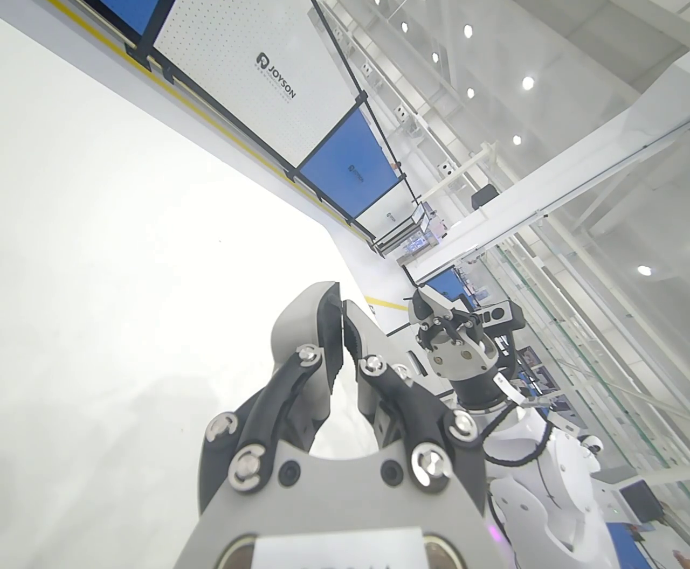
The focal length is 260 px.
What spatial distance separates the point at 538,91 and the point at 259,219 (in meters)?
5.13

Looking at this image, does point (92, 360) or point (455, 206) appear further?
point (455, 206)

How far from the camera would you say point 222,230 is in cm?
35.1

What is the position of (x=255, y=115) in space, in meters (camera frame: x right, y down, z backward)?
(-0.673, -1.419, -1.854)

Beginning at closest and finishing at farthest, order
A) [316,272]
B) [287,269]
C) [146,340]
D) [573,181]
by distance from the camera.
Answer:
[146,340] < [287,269] < [316,272] < [573,181]

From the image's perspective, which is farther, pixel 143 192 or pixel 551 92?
pixel 551 92

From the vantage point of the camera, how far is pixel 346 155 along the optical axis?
7.843ft

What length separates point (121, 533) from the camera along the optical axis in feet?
0.43

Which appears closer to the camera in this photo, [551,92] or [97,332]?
[97,332]

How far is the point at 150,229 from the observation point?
10.03 inches

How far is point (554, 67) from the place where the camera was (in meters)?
3.05

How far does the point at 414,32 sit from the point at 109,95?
23.560 ft

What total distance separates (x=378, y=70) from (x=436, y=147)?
2290mm

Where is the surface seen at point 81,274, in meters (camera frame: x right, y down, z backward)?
(-0.203, -0.020, -0.185)

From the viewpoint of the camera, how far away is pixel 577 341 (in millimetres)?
4279

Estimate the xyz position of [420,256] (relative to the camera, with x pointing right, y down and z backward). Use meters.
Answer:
(1.319, -0.735, -4.069)

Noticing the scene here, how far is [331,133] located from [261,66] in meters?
0.70

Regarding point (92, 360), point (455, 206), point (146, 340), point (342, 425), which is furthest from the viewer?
point (455, 206)

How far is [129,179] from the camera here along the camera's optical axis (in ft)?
0.87

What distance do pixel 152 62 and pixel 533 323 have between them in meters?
6.10

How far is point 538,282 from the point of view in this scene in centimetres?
464.3

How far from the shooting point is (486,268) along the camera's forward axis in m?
4.96

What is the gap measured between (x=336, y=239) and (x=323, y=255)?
195.9 cm
